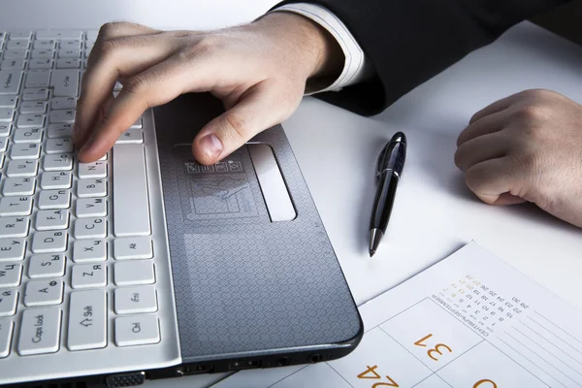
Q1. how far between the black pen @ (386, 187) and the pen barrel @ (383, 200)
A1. 2.0 centimeters

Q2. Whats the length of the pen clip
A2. 3.9 centimeters

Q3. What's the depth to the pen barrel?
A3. 91.0 centimeters

